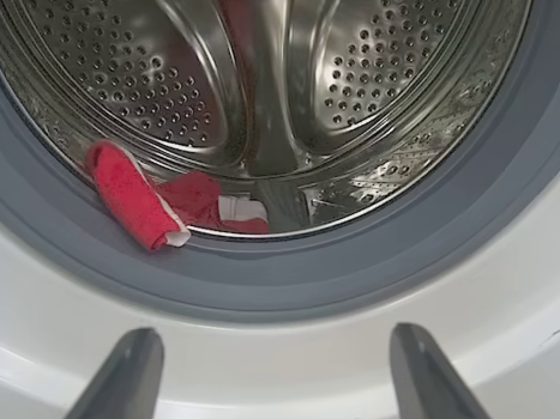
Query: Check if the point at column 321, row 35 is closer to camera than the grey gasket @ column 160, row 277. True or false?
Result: False.
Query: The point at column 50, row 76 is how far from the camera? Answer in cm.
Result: 61.8 cm.
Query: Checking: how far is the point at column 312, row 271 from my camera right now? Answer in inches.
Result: 14.1 in.
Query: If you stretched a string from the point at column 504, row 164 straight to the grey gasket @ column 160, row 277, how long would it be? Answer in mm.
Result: 197 mm.
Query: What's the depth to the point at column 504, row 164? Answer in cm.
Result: 31.8 cm.
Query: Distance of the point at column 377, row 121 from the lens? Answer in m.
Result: 0.667 m.
